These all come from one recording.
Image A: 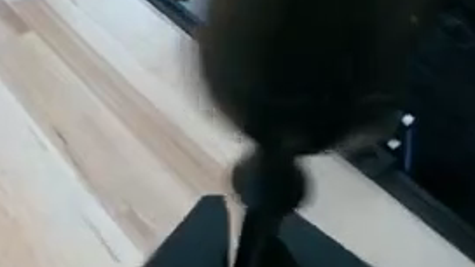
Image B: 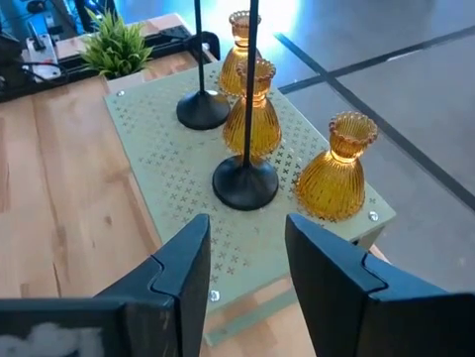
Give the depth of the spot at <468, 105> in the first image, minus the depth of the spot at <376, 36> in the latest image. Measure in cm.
-177.0

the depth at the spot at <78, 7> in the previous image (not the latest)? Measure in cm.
43.7

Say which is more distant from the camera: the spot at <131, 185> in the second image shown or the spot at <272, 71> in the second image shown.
spot at <131, 185> in the second image shown

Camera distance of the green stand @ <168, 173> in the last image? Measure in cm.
35.0

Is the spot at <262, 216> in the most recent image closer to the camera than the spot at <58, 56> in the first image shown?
yes

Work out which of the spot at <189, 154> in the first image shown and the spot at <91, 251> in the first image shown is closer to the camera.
spot at <91, 251> in the first image shown

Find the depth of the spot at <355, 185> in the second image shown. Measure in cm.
30.3

